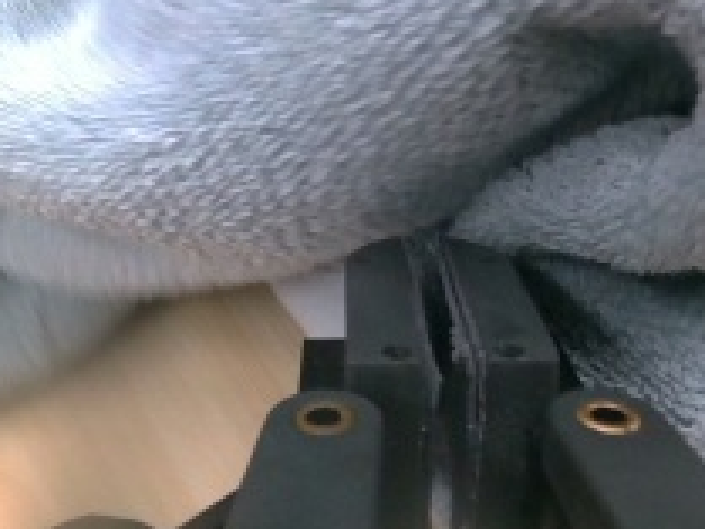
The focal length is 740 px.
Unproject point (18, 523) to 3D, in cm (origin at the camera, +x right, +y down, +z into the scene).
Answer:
(-7.8, 6.0, 17.1)

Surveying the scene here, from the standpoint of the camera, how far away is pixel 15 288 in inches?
6.85

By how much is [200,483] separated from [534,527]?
0.352 feet

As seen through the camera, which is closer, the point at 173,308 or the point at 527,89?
the point at 527,89

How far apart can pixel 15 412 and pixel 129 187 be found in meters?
0.123

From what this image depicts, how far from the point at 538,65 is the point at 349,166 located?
24 mm

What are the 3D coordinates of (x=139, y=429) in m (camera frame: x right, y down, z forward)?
(-0.052, 0.040, 0.180)

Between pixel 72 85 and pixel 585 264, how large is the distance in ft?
0.233

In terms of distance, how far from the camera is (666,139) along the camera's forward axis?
0.080m

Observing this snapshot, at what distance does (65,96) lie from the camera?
3.79 inches

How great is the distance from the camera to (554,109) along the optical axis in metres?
0.084

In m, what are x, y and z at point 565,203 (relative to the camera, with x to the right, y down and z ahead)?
(0.026, -0.008, 0.090)

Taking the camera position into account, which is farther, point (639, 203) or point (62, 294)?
point (62, 294)

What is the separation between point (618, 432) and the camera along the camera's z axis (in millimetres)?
66

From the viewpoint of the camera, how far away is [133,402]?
0.606 feet

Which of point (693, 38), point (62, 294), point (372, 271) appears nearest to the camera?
point (693, 38)

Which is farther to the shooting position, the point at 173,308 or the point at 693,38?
the point at 173,308

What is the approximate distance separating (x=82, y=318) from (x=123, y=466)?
39mm

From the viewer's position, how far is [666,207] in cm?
8.0

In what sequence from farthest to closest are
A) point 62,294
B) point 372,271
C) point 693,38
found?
point 62,294 > point 372,271 > point 693,38

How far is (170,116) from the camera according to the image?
0.295ft

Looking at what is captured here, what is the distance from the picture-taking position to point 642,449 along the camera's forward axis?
2.51 inches
